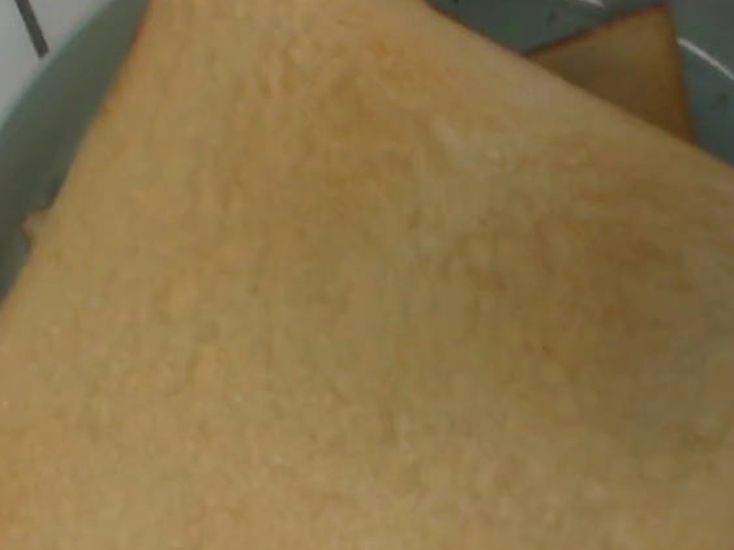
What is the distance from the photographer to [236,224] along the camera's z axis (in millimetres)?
168

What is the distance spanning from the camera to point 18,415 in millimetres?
169

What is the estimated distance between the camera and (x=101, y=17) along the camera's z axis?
20.1 centimetres

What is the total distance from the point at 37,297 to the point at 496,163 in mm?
69

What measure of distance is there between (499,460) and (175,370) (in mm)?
48

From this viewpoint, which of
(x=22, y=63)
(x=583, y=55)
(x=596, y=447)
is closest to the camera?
(x=596, y=447)

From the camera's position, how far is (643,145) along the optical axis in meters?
0.167

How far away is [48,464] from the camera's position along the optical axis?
0.168m

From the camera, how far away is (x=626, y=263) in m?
0.165

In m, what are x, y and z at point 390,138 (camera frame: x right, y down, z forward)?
(0.003, -0.019, 0.168)

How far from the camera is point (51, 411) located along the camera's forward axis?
0.168 m

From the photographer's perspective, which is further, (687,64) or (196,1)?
(687,64)

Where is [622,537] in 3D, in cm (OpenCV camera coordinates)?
(3.5, 3.6, 16.2)

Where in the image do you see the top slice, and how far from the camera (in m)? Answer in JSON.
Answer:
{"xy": [355, 376], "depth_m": 0.166}

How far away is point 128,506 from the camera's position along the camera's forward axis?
0.167 m

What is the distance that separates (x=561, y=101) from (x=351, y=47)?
0.098 ft

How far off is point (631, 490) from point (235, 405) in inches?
2.20

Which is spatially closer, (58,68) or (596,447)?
(596,447)
